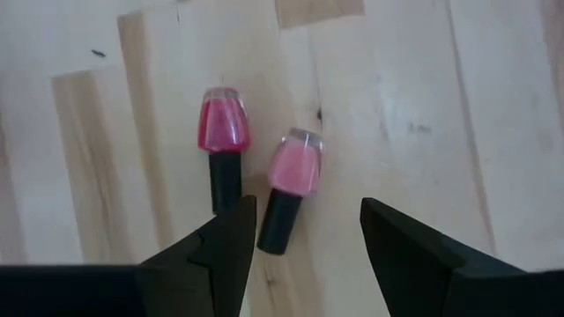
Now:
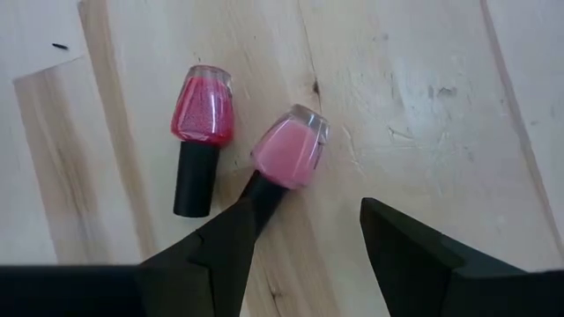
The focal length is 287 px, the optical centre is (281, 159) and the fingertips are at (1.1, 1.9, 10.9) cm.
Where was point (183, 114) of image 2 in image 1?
[208, 129]
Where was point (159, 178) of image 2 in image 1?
[180, 179]
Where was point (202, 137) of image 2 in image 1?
[224, 149]
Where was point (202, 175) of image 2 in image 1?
[229, 182]
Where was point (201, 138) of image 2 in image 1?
[223, 150]
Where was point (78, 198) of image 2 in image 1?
[104, 189]
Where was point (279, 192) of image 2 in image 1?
[289, 200]
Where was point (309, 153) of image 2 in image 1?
[311, 169]
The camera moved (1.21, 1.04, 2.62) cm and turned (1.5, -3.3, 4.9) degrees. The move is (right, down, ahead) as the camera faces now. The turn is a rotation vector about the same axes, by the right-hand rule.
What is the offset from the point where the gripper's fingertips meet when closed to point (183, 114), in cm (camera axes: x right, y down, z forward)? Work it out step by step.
Same point in image 1: (208, 129)
Lens distortion: small
Corrected for the turn = (208, 129) rotated by (-1.5, 3.3, -4.9) degrees = (224, 142)
Disparity in x = 224 − 183 = 41 px
Pixels from centre = 224 − 281 = -57 px
Depth = (focal length × move right − pixels from centre × move ahead) / disparity = (287 × 1.21 − (-57) × 2.62) / 41 = (347.27 − (-149.34)) / 41 = 496.61 / 41 = 12.1 cm
Right of the camera = (x − centre x) × depth / focal length = (183 − 281) × 12.1 / 287 = -4.1 cm
Down from the camera = (y − centre y) × depth / focal length = (114 − 159) × 12.1 / 287 = -1.9 cm
From the fingertips = (right, down, depth) − fingertips = (-4.1, -1.9, 12.1) − (1.1, 1.9, 10.9) = (-5.2, -3.8, 1.2) cm
Between the fingers? no
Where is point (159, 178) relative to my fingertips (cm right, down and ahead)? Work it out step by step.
Same point in image 1: (180, 179)
Lens distortion: small
Corrected for the turn = (180, 179) rotated by (-1.5, 3.3, -4.9) degrees = (200, 194)
Disparity in x = 200 − 159 = 41 px
Pixels from centre = 200 − 281 = -81 px
Depth = (focal length × move right − pixels from centre × move ahead) / disparity = (287 × 1.21 − (-81) × 2.62) / 41 = (347.27 − (-212.22)) / 41 = 559.49 / 41 = 13.6 cm
Right of the camera = (x − centre x) × depth / focal length = (159 − 281) × 13.6 / 287 = -5.8 cm
Down from the camera = (y − centre y) × depth / focal length = (178 − 159) × 13.6 / 287 = 0.9 cm
From the fingertips = (right, down, depth) − fingertips = (-5.8, 0.9, 13.6) − (1.1, 1.9, 10.9) = (-6.9, -1.0, 2.7) cm
Between the fingers? no
